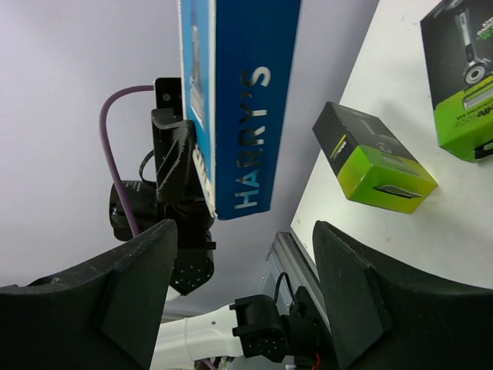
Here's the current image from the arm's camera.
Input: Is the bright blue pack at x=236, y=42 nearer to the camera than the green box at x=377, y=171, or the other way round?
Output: bright blue pack
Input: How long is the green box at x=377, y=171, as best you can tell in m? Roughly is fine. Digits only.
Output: 0.20
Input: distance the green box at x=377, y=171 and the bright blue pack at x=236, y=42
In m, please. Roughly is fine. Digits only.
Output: 0.28
